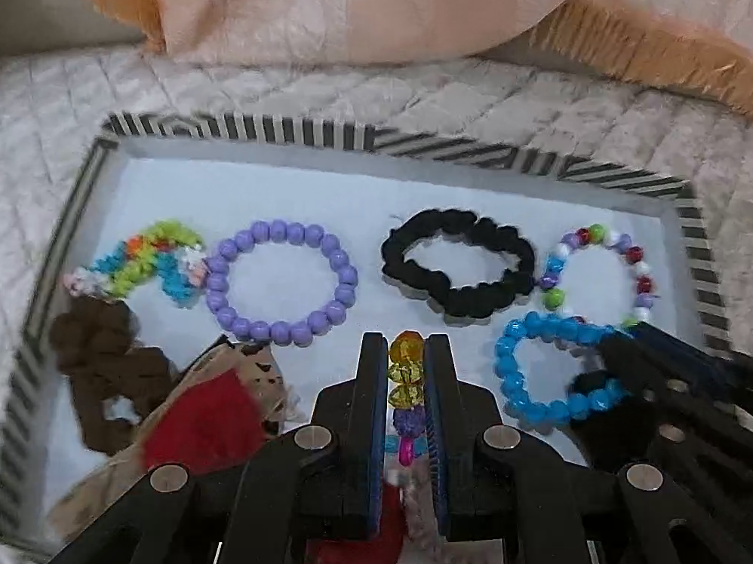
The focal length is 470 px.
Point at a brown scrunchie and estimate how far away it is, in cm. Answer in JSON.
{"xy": [90, 339], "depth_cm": 17.1}
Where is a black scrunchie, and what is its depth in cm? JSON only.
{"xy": [484, 298], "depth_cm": 21.0}
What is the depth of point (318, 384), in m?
0.195
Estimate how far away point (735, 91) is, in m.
0.290
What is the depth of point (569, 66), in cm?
29.9
